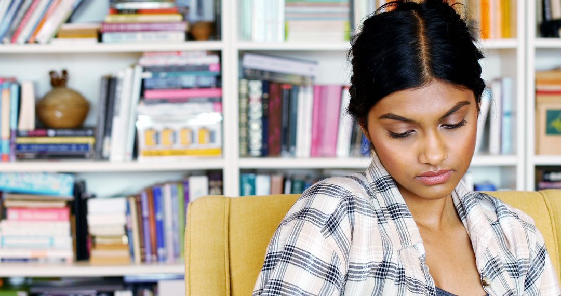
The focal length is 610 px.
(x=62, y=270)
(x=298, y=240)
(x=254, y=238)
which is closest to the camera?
(x=298, y=240)

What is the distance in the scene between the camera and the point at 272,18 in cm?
195

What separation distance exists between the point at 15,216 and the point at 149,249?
1.43 feet

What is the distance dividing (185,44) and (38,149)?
1.88 feet

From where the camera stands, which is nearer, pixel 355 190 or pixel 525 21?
pixel 355 190

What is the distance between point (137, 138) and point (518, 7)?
128cm

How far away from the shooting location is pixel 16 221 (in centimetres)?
195

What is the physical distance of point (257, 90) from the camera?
194cm

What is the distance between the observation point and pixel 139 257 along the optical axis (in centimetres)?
199

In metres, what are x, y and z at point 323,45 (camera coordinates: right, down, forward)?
(0.14, -0.32, 1.92)

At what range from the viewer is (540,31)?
81.6 inches

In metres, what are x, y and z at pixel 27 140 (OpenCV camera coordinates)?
(-0.80, -0.02, 1.93)

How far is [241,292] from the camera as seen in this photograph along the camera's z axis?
3.39 ft

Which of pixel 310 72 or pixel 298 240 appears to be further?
pixel 310 72

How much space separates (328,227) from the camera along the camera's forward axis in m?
0.82

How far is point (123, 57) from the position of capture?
2133 millimetres

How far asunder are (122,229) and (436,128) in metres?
1.35

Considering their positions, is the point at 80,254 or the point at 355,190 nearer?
the point at 355,190

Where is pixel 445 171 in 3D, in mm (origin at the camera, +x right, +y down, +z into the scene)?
(245, 34, 904)

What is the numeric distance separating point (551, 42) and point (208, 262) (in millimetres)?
1440

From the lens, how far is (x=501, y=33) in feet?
6.52

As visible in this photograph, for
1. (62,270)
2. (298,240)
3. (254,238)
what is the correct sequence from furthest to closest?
(62,270) → (254,238) → (298,240)

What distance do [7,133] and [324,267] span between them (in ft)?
4.88
